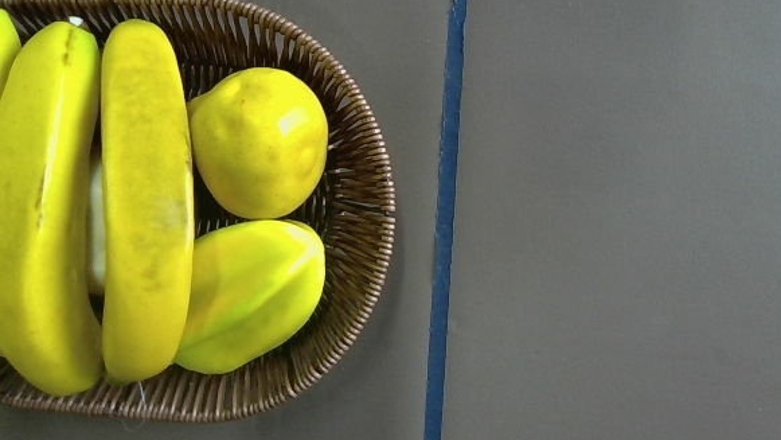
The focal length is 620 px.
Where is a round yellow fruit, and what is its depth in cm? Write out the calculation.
Pixel: (258, 140)
Edges: (228, 75), (295, 209)
Apparent size = sqrt((295 - 228)^2 + (209 - 75)^2) = 150 px
Physical size ≈ 7.4 cm
Distance from the camera = focal length * physical size / apparent size = 620 * 7.4 / 150 = 30.6 cm
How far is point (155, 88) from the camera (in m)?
0.300
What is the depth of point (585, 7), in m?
0.354
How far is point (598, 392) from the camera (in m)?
0.358
